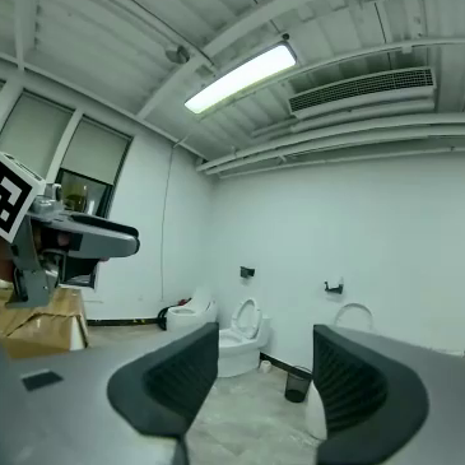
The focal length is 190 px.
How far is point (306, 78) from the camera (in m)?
1.46
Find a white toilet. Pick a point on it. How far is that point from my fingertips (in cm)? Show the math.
Where the fingertips would meet: pixel (247, 320), depth ~ 10.7 cm
White toilet: pixel (201, 310), depth ~ 232.7 cm
Forward = object depth - fingertip depth = 232.7 - 10.7 = 222.0 cm
Right of the fingertips ~ -73.2 cm
Down from the fingertips ~ 97.7 cm
Distance = sqrt(forward**2 + right**2 + down**2) = sqrt(222.0**2 + (-73.2)**2 + 97.7**2) = 253.4 cm
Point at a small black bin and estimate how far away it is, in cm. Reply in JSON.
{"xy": [298, 380], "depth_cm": 139.4}
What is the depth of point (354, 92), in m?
1.41
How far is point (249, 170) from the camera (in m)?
2.92
